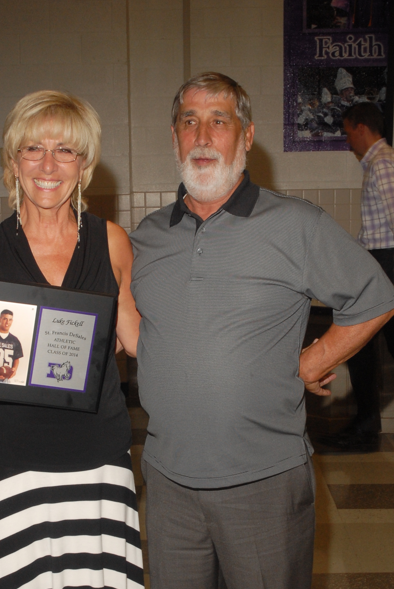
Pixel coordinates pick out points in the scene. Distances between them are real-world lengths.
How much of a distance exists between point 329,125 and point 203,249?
15.9ft

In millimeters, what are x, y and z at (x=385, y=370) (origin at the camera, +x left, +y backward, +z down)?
(-1164, -5886, 474)

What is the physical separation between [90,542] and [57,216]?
723 mm

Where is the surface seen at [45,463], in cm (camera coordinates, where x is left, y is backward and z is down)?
(32, -197, 36)

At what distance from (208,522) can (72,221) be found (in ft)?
2.41

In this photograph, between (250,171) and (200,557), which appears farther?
(250,171)

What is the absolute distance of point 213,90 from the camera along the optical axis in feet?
6.79

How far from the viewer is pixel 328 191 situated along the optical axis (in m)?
6.72

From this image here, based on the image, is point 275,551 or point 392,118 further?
point 392,118

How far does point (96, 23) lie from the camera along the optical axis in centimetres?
641

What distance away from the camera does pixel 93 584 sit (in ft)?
6.65

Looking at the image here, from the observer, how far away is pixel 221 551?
2.01 metres

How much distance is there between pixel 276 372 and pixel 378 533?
2.27 meters

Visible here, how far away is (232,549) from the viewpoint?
199 cm

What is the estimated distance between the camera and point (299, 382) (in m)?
2.04

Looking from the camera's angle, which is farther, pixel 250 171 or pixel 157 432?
pixel 250 171

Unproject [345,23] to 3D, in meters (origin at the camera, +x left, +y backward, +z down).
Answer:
(-0.97, -6.58, -1.78)

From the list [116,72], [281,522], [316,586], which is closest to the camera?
[281,522]

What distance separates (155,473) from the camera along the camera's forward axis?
2.08 m

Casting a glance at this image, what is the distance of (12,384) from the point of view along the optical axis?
191 cm

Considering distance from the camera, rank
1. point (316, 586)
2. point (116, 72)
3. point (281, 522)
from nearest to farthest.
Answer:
point (281, 522) → point (316, 586) → point (116, 72)

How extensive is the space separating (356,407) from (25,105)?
430 cm

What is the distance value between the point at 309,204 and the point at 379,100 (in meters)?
4.84
